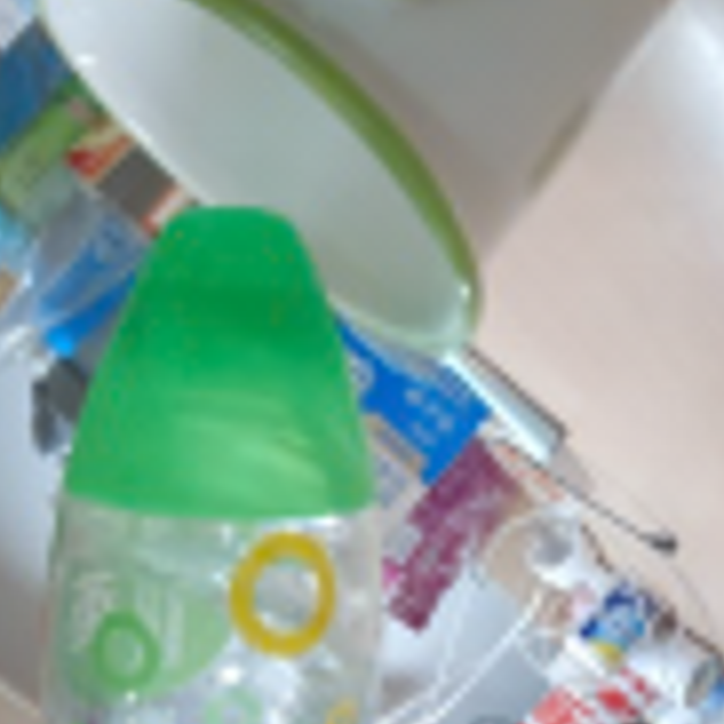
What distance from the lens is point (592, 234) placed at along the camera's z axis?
23.6 centimetres

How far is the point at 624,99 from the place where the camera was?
169 millimetres

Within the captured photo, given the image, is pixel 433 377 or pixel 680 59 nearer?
pixel 680 59

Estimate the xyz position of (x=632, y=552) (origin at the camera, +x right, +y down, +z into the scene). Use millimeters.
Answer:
(218, 138, 502)

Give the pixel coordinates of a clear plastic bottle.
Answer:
(202,640)

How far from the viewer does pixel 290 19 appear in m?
0.073

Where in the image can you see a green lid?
(218, 385)

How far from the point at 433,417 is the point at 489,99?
0.389 meters

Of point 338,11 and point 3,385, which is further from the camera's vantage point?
point 3,385

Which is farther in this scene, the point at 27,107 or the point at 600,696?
the point at 600,696

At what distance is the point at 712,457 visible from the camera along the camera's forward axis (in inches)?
11.31

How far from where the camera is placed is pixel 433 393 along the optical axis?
474mm

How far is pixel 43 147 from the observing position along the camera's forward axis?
1.262 feet

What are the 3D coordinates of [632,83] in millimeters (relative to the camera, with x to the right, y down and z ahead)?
(74, -73, 162)

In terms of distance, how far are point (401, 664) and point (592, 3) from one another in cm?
75.8

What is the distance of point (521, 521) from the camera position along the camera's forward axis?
2.014ft

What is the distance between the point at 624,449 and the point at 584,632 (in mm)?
237

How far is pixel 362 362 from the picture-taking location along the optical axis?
0.479m

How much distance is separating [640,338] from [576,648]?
36.3 centimetres
